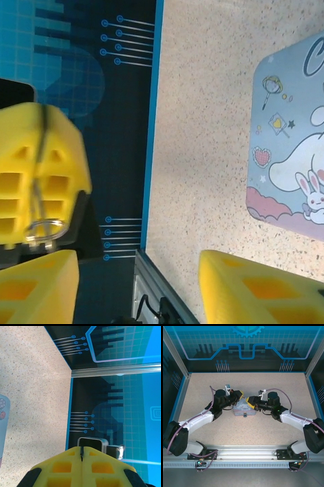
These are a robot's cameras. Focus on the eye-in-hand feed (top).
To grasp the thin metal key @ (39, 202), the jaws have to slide left.
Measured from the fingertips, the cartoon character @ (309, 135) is 14.3 cm away.
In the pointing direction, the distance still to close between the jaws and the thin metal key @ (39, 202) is 2.5 cm.
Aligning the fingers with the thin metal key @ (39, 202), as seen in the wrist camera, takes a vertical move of 0.8 cm up.
